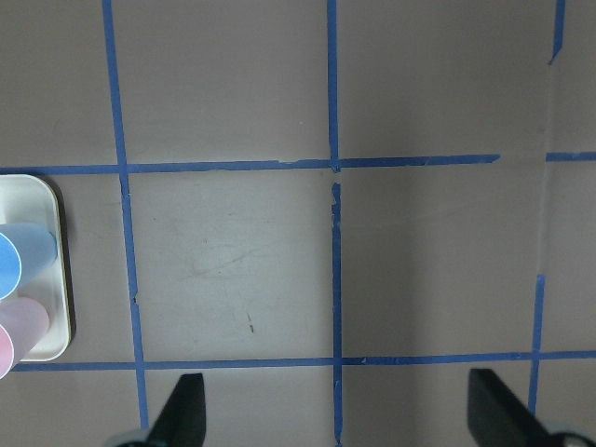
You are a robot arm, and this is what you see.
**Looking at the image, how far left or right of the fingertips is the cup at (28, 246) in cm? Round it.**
30 left

